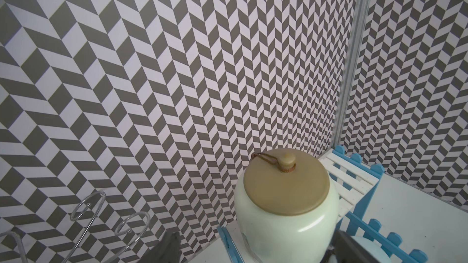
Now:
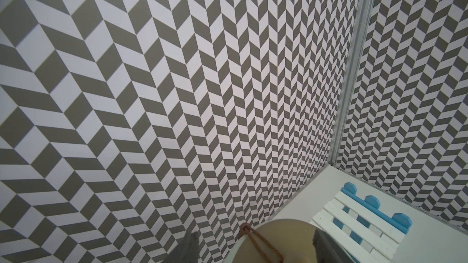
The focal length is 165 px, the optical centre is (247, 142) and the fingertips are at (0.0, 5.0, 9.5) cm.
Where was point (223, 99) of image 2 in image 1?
[218, 84]
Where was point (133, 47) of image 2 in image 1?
[143, 38]
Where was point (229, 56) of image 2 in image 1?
[222, 46]
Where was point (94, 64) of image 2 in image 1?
[114, 52]
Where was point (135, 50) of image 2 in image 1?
[145, 42]
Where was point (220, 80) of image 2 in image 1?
[215, 68]
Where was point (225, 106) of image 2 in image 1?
[219, 90]
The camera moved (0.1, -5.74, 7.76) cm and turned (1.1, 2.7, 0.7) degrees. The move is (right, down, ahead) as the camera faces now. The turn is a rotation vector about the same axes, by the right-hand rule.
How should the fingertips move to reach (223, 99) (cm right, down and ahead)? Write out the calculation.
Match in image 1: (218, 84)
Lens distortion: small, but non-square pixels can throw off triangulation
Depth by eye ≈ 29.4 cm
Right of the camera ≈ -4.3 cm
Down from the camera ≈ -7.2 cm
Offset = (right, down, depth) − fingertips = (-4.3, -7.2, 29.4) − (0.0, 5.0, 9.5) = (-4.3, -12.2, 19.9) cm
Would closing now pinch that exact spot? no
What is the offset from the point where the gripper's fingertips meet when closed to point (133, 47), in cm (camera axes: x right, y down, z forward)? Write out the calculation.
Match in image 1: (143, 38)
Lens distortion: small
Without the rotation = (143, 38) rotated by (-1.1, -2.7, -0.7) degrees = (132, 41)
Shift in y = 41 − 47 = -6 px, too small to triangulate
Depth by eye ≈ 19.0 cm
Right of the camera ≈ -13.3 cm
Down from the camera ≈ -10.3 cm
Offset = (right, down, depth) − fingertips = (-13.3, -10.3, 19.0) − (0.0, 5.0, 9.5) = (-13.3, -15.3, 9.5) cm
Would closing now pinch that exact spot? no
